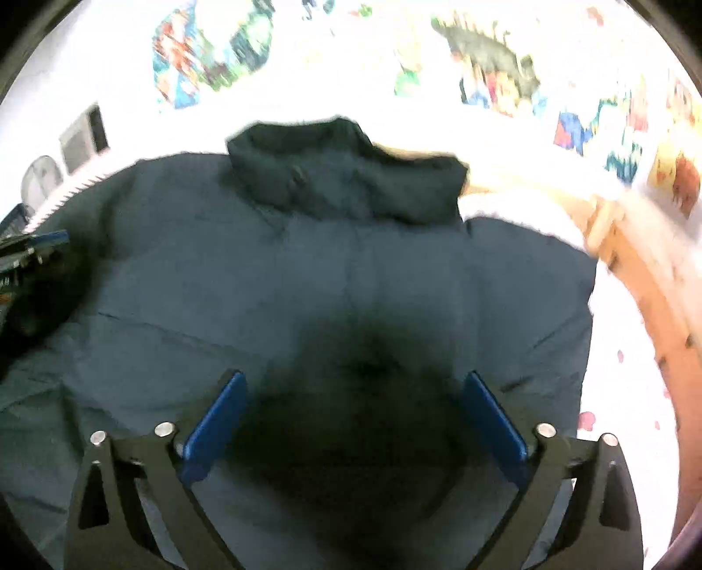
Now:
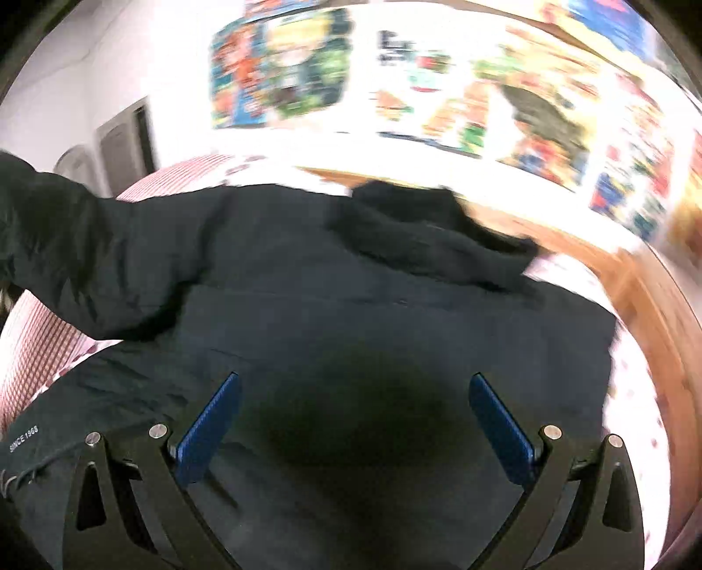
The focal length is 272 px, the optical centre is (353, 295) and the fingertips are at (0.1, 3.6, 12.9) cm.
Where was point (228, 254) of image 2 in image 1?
[125, 228]
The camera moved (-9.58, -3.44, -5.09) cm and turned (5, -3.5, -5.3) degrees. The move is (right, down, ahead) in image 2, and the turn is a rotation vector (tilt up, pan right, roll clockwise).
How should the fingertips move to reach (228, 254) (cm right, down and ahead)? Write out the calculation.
In image 1: (125, 228)
Lens distortion: too large to triangulate
Depth by eye ≈ 29.7 cm
Right of the camera ≈ -14.9 cm
Down from the camera ≈ -4.9 cm
From the fingertips = (right, down, depth) - fingertips = (-14.9, -4.9, 29.7) - (0.1, 3.6, 12.9) = (-15.0, -8.5, 16.8) cm
Between the fingers? no
